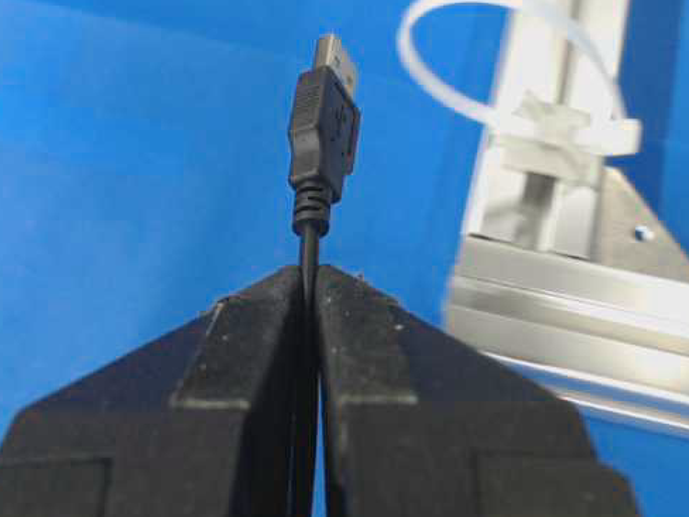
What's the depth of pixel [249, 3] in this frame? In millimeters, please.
Measured from the camera, pixel [249, 3] is 284 mm away.
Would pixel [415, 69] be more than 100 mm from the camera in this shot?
yes
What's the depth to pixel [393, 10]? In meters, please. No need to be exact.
From the lens, pixel [393, 10] is about 0.28 m away.
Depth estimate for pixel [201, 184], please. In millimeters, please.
Pixel [201, 184] sits 259 mm from the camera.
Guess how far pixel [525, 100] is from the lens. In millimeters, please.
Pixel [525, 100] sits 231 mm from the camera.
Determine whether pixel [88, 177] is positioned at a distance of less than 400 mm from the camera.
yes
